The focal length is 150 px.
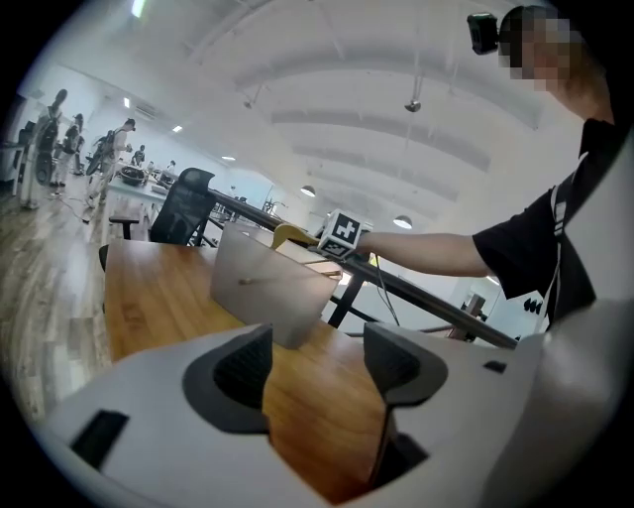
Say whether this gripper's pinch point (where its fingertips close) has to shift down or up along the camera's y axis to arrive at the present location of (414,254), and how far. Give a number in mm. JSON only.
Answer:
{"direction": "up", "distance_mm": 49}

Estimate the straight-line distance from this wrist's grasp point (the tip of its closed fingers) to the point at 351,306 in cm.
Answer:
64.4

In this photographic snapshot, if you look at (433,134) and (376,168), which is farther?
(376,168)

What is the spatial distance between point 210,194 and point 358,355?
1.265 metres

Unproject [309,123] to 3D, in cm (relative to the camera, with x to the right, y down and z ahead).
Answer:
(-18.7, -324.6, 307.2)

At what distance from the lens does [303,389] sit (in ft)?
0.836

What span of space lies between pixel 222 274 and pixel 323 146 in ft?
15.922

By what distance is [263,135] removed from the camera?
3.644m

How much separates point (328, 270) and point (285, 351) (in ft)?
0.948

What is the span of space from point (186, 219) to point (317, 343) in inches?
45.38

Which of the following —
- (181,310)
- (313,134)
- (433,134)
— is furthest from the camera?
(313,134)

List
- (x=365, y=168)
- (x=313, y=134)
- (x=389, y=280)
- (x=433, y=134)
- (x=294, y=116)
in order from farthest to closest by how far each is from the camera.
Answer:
(x=365, y=168) > (x=313, y=134) > (x=294, y=116) > (x=433, y=134) > (x=389, y=280)

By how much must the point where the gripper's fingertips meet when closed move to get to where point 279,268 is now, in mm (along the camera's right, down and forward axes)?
(-92, -17, 220)

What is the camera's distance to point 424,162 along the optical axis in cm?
273.1

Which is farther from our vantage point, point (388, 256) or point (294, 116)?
point (294, 116)

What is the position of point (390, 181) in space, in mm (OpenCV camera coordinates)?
(2252, -2181, 4041)

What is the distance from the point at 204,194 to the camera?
2.907ft

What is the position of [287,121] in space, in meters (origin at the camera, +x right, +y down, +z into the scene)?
(-0.794, -3.561, 3.257)

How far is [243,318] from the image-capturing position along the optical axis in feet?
1.213

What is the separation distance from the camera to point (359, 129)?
8.981 feet

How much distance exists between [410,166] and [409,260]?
164.31 inches

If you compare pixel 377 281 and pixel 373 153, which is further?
pixel 373 153

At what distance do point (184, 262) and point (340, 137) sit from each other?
4.305 meters

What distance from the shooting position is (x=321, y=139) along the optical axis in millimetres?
3667

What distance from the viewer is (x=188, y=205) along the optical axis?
86.7cm

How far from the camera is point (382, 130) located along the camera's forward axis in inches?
96.61

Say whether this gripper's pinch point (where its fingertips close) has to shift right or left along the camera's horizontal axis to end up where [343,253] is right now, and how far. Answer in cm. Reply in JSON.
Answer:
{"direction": "right", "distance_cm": 5.0}
